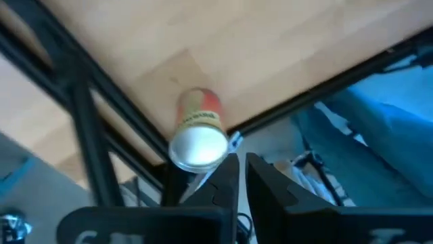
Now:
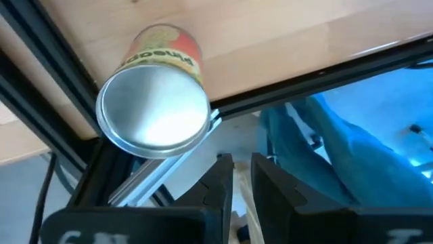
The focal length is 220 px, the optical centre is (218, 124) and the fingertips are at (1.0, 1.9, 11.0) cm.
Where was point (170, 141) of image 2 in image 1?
[207, 161]
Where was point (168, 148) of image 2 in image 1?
[208, 165]
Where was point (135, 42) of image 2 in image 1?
[180, 107]
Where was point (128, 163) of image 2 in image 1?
[186, 177]
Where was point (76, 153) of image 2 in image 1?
[153, 177]
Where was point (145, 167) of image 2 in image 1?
[196, 178]
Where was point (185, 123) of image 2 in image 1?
[214, 150]
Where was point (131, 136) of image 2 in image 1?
[187, 162]
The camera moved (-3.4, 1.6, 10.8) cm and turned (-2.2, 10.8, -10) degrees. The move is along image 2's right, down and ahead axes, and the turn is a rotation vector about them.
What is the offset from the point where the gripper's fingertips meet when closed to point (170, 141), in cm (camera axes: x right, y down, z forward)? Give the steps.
Match in image 1: (207, 161)
Lens distortion: small, but there's too little parallax to triangulate reliably
Estimated depth ≈ 15.0 cm
Right of the camera = (x − centre x) × depth ÷ focal length = (170 − 218) × 15.0 ÷ 220 = -3.3 cm
Down from the camera = (y − centre y) × depth ÷ focal length = (141 − 124) × 15.0 ÷ 220 = 1.2 cm
From the fingertips = (right, down, depth) − fingertips = (-3.3, 1.2, 15.0) − (1.0, 1.9, 11.0) = (-4.3, -0.7, 4.0) cm
Between the fingers? no
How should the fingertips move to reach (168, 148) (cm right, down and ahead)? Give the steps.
Match in image 1: (208, 165)
Lens distortion: small
With the camera's turn undone = (208, 165) rotated by (2.2, -10.8, 10) degrees = (159, 151)
Shift in x = 159 − 168 = -9 px, too small to triangulate
Estimated depth ≈ 15.4 cm
Right of the camera = (x − centre x) × depth ÷ focal length = (168 − 218) × 15.4 ÷ 220 = -3.5 cm
Down from the camera = (y − centre y) × depth ÷ focal length = (148 − 124) × 15.4 ÷ 220 = 1.7 cm
From the fingertips = (right, down, depth) − fingertips = (-3.5, 1.7, 15.4) − (1.0, 1.9, 11.0) = (-4.5, -0.2, 4.4) cm
Between the fingers? no
